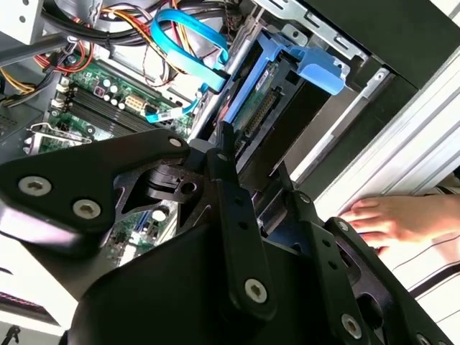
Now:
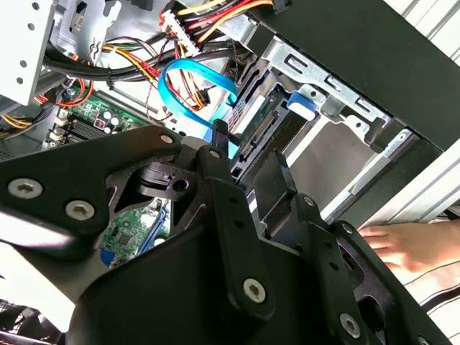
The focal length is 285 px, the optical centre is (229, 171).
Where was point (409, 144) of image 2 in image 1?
[386, 83]
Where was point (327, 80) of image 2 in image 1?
[306, 16]
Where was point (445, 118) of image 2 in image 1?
[419, 54]
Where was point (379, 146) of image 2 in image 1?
[358, 85]
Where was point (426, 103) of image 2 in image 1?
[400, 38]
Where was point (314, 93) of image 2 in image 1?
[296, 34]
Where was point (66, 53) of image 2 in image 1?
[67, 14]
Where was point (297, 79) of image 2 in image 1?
[278, 15]
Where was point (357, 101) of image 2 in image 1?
[336, 38]
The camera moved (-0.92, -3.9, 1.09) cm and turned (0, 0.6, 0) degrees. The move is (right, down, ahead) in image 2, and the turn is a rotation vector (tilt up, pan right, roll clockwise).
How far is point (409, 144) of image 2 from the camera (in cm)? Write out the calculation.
In image 1: (386, 83)
Lens distortion: small
Corrected for the turn = (386, 83) rotated by (0, -0.6, 0) degrees = (382, 83)
Disparity in y = 83 - 144 = -61 px
Pixels from centre = 83 - 171 = -88 px
Depth = (focal length * move down - pixels from centre * move ahead) / disparity = (285 * (-3.9) - (-88) * 1.09) / (-61) = (-1111.5 - (-95.92)) / (-61) = -1015.58 / (-61) = 16.6 cm
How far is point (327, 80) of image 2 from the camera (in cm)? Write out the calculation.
In image 1: (306, 16)
Lens distortion: small
Corrected for the turn = (306, 16) rotated by (0, -0.6, 0) degrees = (303, 16)
Disparity in y = 16 - 80 = -64 px
Pixels from centre = 16 - 171 = -155 px
Depth = (focal length * move down - pixels from centre * move ahead) / disparity = (285 * (-3.9) - (-155) * 1.09) / (-64) = (-1111.5 - (-168.95)) / (-64) = -942.55 / (-64) = 14.7 cm
